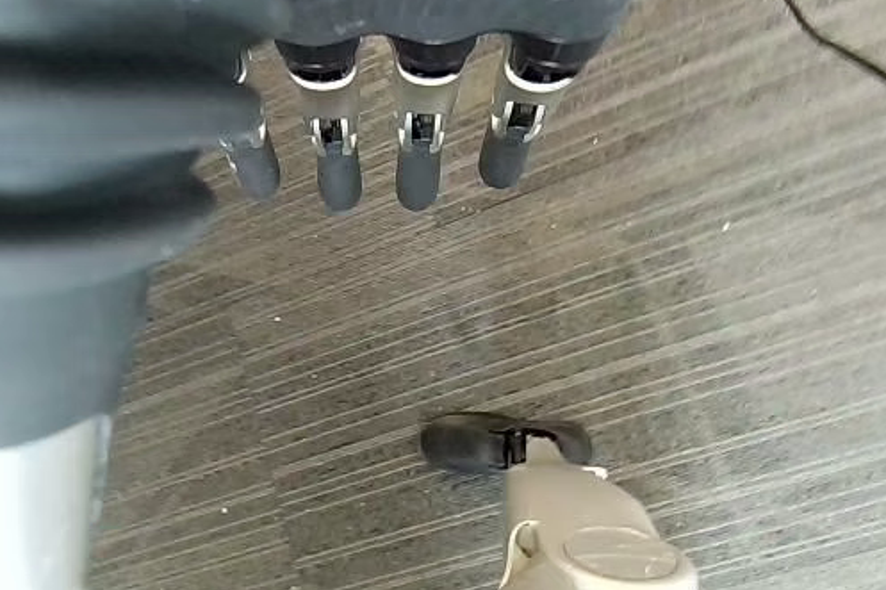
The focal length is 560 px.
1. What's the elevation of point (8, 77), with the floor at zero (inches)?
About 23.8 in.
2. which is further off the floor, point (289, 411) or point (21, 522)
Point (21, 522).
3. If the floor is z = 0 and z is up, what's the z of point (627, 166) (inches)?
About 0.0 in.
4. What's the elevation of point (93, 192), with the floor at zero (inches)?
About 23.4 in.
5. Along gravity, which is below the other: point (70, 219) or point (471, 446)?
Point (471, 446).
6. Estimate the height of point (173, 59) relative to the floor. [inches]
About 23.3 in.
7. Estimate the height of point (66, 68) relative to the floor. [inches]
About 23.7 in.
